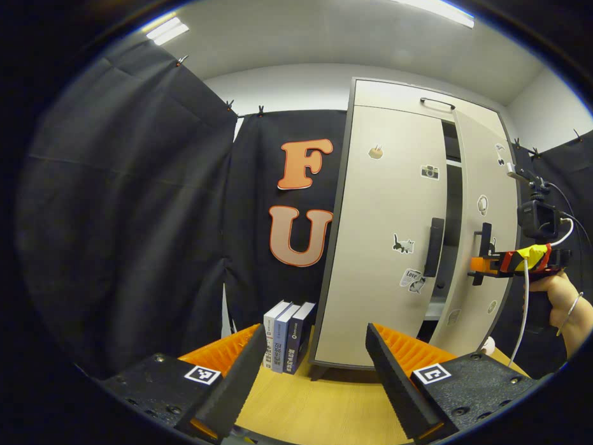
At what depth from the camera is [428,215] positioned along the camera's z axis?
16.55 inches

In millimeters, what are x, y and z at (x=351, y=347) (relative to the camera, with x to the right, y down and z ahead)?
(138, 382, 439)

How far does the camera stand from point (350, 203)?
0.471m

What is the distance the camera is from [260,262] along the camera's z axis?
42.86 inches

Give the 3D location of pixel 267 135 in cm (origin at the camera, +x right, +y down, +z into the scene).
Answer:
(-18.7, -59.2, 111.9)

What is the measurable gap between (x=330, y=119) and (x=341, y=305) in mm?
1076

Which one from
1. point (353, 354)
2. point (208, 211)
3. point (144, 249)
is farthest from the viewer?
point (208, 211)

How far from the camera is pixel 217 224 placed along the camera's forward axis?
1060mm

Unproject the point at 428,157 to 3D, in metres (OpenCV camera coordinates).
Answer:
(0.343, -0.201, 0.431)

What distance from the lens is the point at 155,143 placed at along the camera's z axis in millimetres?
615

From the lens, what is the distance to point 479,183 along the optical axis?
12.19 inches

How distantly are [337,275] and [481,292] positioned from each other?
0.375 m

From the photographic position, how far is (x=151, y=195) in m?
0.653

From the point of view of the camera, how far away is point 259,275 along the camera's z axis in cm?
108.8

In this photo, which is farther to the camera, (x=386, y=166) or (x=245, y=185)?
(x=245, y=185)

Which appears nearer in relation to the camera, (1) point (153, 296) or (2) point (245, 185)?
(1) point (153, 296)

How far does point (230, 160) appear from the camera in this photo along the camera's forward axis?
1115 millimetres

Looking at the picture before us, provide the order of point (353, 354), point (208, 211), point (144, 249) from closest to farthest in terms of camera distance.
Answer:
point (353, 354), point (144, 249), point (208, 211)

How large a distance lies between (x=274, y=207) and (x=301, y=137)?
1.565ft

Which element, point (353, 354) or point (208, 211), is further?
point (208, 211)

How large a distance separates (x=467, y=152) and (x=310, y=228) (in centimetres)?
80.0

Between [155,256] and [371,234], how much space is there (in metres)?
0.795

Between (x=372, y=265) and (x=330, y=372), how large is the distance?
49.6 centimetres
